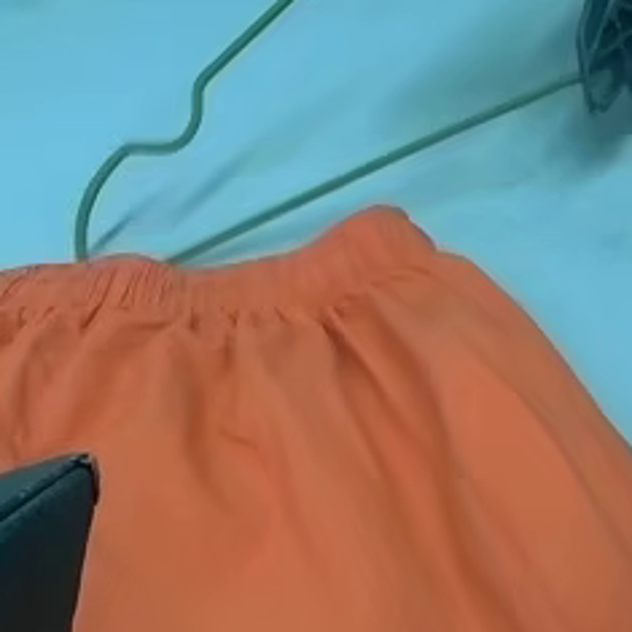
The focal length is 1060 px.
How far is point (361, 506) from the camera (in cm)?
31.5
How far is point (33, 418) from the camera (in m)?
0.359
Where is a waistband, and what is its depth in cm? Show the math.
Location: (372, 246)
Edge pixels: (24, 313), (430, 243)
Span in pixels = √((430 - 24)² + (313 - 243)²) = 412 px
True span ≈ 15.4 cm
Depth = focal length × true span / span in pixels = 1060 × 15.4 / 412 = 39.6 cm
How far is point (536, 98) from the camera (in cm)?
47.9
